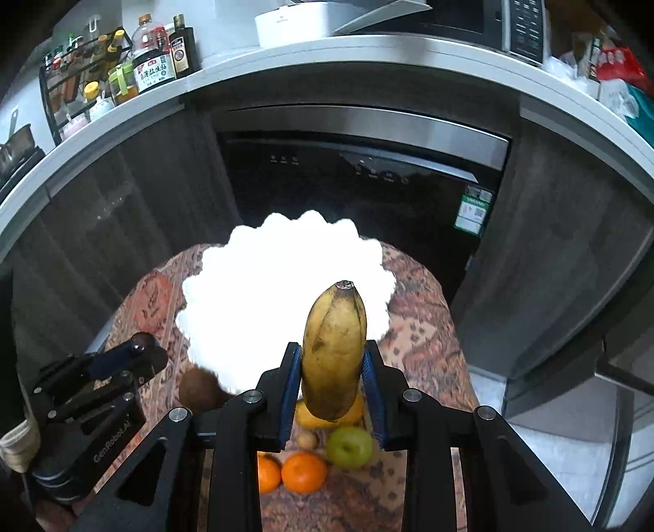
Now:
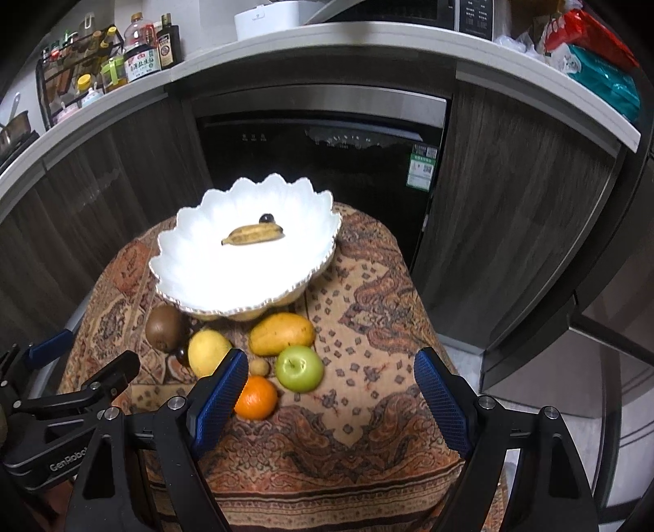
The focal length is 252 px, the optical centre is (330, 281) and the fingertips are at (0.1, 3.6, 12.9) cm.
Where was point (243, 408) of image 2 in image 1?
[290, 480]
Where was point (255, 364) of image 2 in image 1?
[302, 439]
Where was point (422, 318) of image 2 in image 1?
[466, 380]
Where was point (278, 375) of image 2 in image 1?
[327, 449]
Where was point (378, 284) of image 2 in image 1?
[427, 348]
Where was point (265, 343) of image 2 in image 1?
[313, 419]
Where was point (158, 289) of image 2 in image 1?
[190, 354]
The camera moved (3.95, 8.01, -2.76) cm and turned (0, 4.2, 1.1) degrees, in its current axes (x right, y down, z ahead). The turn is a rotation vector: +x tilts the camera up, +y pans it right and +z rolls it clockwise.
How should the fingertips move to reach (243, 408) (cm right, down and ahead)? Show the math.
Same point in image 1: (290, 480)
Lens distortion: too large to triangulate
Depth ≈ 21.3 cm
Right of the camera ≈ -8.5 cm
Down from the camera ≈ 12.3 cm
Offset = (right, down, depth) - fingertips = (-8.5, 12.3, 21.3) - (0.1, 3.6, 12.9) = (-8.6, 8.7, 8.4) cm
Between the fingers? no
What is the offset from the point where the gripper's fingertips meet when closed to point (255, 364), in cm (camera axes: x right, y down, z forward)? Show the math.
Same point in image 1: (302, 439)
Lens distortion: too large to triangulate
Depth ≈ 25.8 cm
Right of the camera ≈ -8.2 cm
Down from the camera ≈ 9.1 cm
Offset = (right, down, depth) - fingertips = (-8.2, 9.1, 25.8) - (0.1, 3.6, 12.9) = (-8.3, 5.5, 12.9) cm
Between the fingers? no
